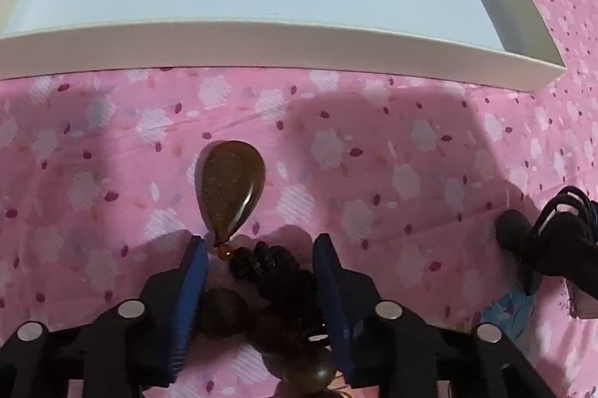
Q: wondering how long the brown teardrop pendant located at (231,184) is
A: 1.6 inches
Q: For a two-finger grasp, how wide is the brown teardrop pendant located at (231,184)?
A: 0.9 inches
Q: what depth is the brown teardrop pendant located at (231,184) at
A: 5.1 inches
